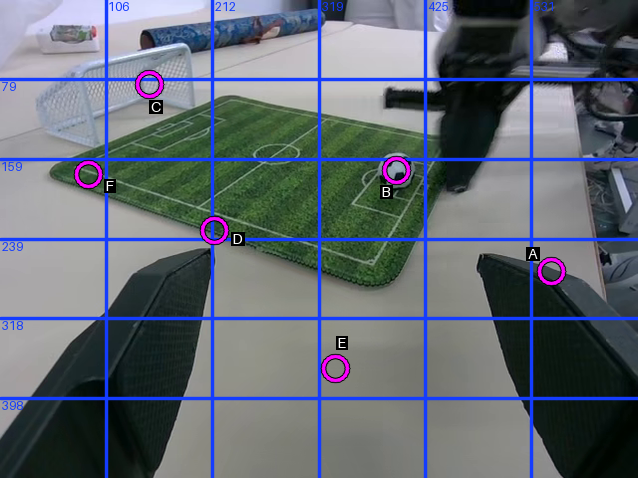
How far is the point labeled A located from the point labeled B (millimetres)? 172
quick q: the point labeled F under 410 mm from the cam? Yes
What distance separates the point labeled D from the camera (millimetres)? 211
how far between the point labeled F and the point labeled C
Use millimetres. 168
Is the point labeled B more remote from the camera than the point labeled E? Yes
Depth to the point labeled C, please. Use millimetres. 380
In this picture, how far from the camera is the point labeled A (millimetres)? 81
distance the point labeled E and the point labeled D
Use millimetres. 104
